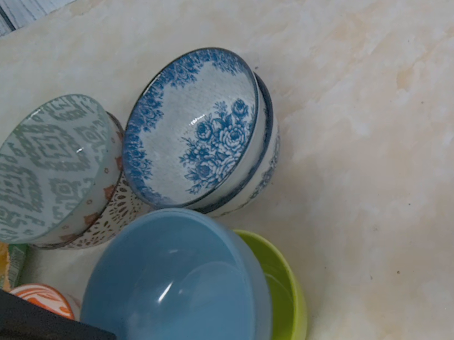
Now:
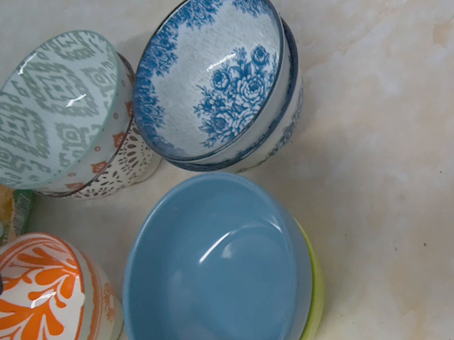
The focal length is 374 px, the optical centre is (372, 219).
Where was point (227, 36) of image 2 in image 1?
[208, 92]
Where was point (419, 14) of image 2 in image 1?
[384, 62]
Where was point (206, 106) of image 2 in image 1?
[191, 156]
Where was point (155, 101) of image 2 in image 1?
[143, 155]
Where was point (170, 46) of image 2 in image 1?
[156, 105]
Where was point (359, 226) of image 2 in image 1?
[337, 259]
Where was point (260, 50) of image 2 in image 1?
[239, 103]
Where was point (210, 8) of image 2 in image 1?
[192, 69]
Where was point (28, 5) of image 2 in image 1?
[23, 69]
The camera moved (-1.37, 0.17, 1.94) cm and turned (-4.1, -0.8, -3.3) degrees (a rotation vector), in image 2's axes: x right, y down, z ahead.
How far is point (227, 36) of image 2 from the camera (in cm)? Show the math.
Match in image 1: (208, 92)
Lens distortion: small, but non-square pixels can throw off triangulation
Depth ≈ 28.1 cm
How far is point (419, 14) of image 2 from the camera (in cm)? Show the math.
Match in image 1: (384, 62)
Lens distortion: small, but non-square pixels can throw off triangulation
Depth ≈ 28.4 cm
